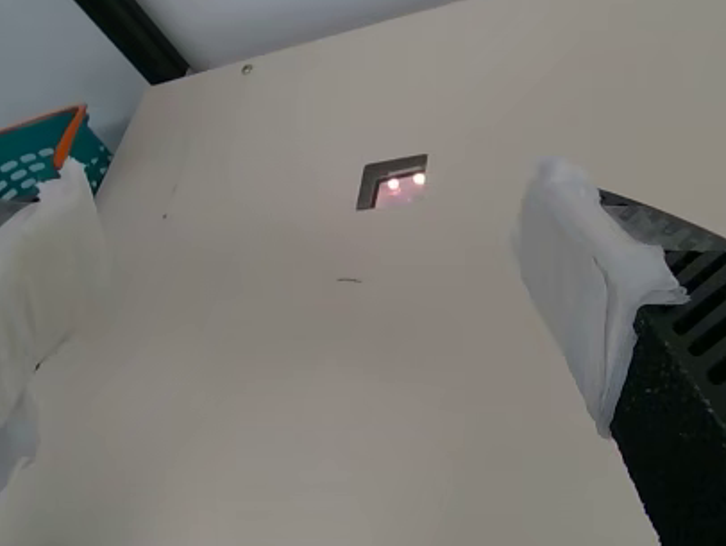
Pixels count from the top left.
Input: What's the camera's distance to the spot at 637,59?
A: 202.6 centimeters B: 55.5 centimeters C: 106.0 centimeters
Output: B
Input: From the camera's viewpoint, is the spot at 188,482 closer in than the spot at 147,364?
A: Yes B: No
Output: A
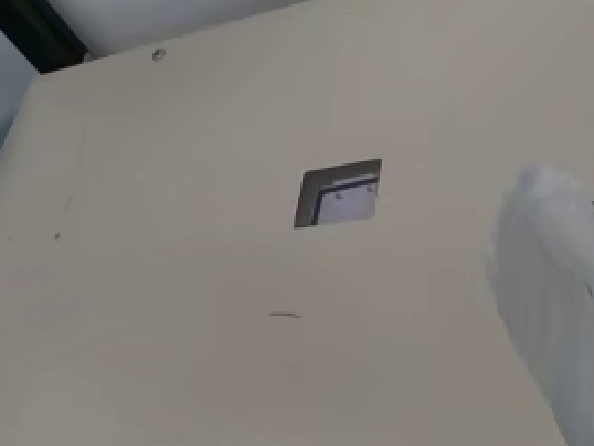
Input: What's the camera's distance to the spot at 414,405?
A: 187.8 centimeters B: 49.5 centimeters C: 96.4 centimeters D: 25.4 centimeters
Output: B
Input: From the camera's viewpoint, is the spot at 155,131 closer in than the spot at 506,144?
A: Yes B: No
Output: B
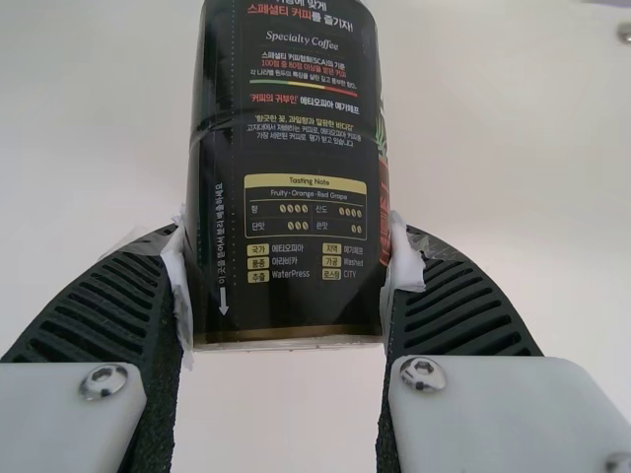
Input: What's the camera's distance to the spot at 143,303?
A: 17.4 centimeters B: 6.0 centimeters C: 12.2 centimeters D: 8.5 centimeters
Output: D
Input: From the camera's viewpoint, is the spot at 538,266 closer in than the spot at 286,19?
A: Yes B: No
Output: B
